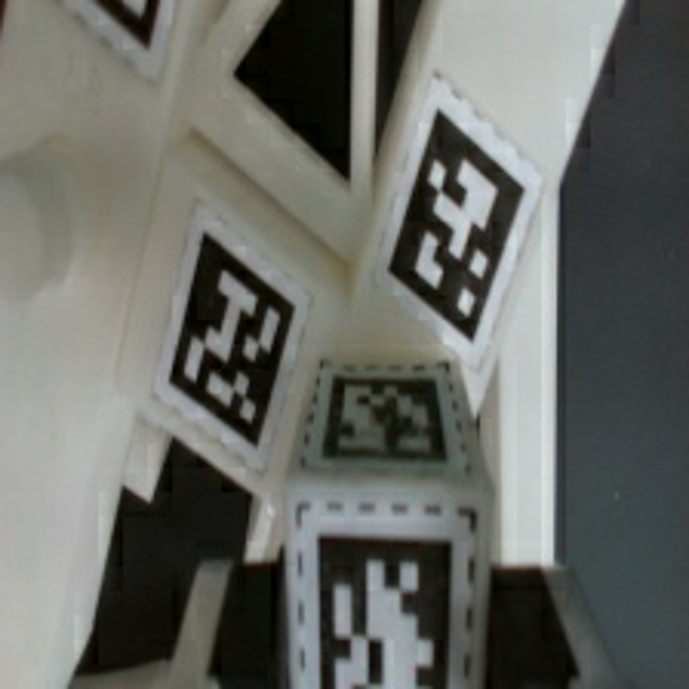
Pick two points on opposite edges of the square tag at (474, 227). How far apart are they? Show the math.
Real size: about 2.7 cm
Edges: (393, 203), (523, 242)
Apparent size = sqrt((523 - 393)^2 + (242 - 203)^2) = 136 px
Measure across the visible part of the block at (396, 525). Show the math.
Real size: about 2.8 cm
Edges: (287, 525), (487, 525)
Apparent size = 487 - 287 = 200 px
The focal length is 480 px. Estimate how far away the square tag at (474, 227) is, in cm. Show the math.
Depth = focal length * real size / apparent size = 480 * 2.7 / 136 = 9.5 cm
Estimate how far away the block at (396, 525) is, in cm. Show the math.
Depth = focal length * real size / apparent size = 480 * 2.8 / 200 = 6.7 cm
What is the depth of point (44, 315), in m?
0.100
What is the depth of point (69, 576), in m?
0.110
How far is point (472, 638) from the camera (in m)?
0.072
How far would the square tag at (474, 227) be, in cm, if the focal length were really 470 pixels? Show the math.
Depth = focal length * real size / apparent size = 470 * 2.7 / 136 = 9.3 cm
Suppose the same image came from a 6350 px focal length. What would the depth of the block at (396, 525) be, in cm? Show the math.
Depth = focal length * real size / apparent size = 6350 * 2.8 / 200 = 88.9 cm
